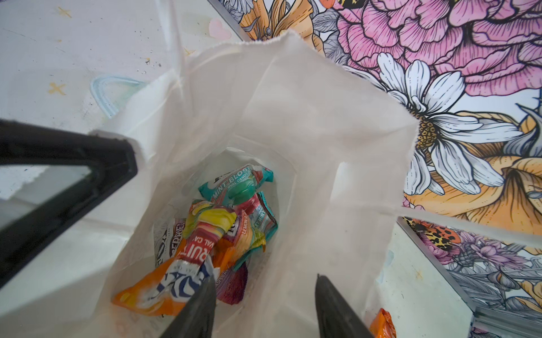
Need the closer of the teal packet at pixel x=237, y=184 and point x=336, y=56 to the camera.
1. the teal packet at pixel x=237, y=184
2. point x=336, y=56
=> 1
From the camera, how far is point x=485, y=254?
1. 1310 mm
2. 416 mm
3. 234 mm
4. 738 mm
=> 2
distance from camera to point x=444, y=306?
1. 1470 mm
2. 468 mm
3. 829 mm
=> 2
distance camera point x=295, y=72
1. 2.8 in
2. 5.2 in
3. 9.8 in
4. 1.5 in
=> 2
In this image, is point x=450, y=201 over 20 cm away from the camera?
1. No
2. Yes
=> 2
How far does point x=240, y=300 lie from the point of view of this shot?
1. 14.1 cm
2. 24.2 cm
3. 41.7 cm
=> 2
